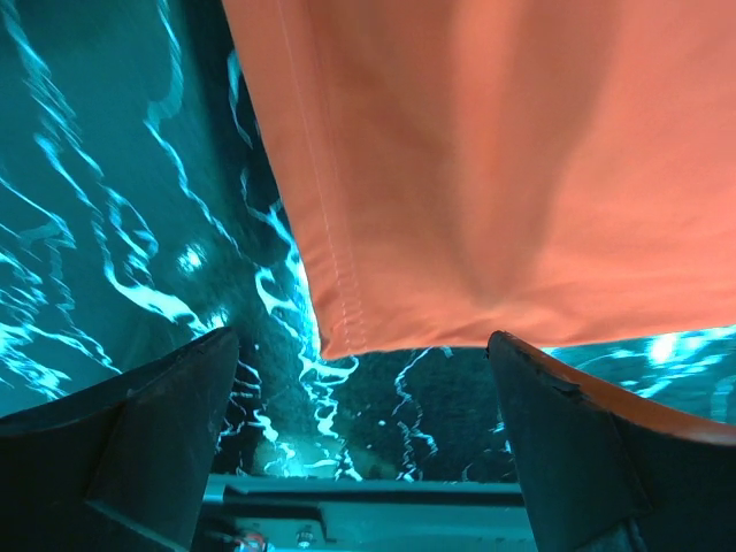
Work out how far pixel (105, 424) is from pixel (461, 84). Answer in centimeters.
10.5 cm
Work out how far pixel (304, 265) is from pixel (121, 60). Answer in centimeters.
7.7 cm
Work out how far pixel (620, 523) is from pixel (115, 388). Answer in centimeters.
9.8 cm
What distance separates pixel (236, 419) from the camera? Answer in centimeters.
24.1 cm
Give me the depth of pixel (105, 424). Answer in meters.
0.076 m
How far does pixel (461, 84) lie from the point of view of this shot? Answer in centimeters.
11.0 cm
